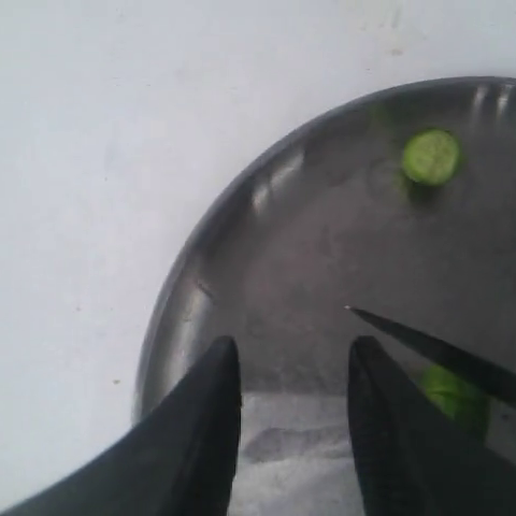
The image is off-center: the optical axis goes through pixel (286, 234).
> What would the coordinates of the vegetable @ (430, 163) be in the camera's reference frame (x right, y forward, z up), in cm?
[5.7, 20.8, 2.8]
